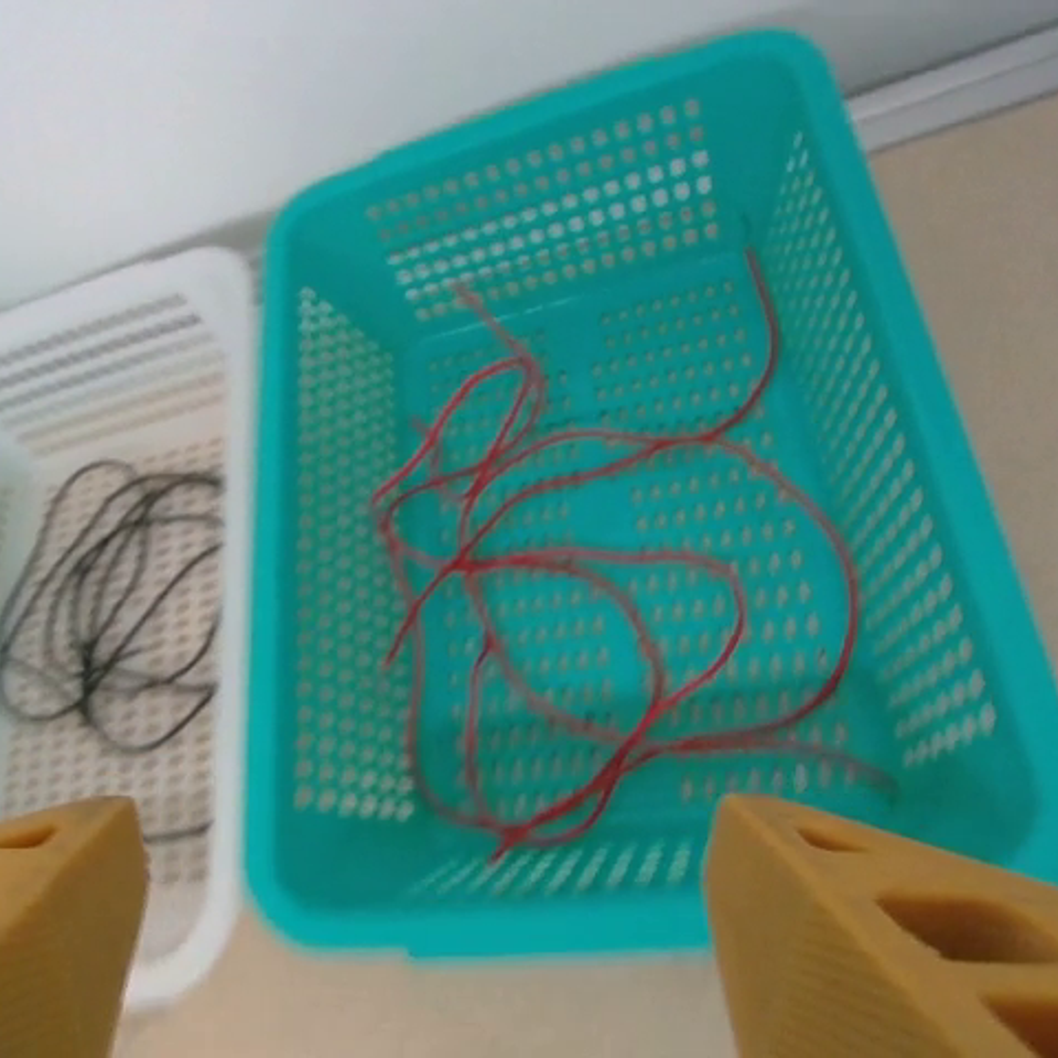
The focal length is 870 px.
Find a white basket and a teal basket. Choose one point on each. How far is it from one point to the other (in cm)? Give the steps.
White basket: pixel (128, 364), depth ≈ 50.6 cm
Teal basket: pixel (598, 208), depth ≈ 43.6 cm
Difference in the image plane ≈ 26.8 cm
Depth difference = 50.6 − 43.6 = 7.0 cm
Total distance = √(difference in the image plane² + depth difference²) = √(26.8² + 7.0²) = 27.7 cm
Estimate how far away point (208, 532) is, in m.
0.505
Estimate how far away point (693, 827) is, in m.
0.350
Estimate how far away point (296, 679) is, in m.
0.347
